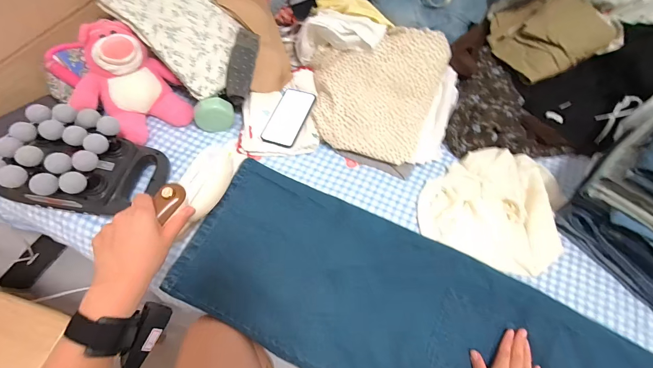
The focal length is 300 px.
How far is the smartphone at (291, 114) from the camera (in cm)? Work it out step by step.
Edges: (302, 91), (274, 144)
Real span across the view ≈ 14.2 cm
Apparent span = √((302 - 274)² + (144 - 91)²) = 60 px
Depth = focal length · real span / apparent span = 300 · 14.2 / 60 = 71.0 cm
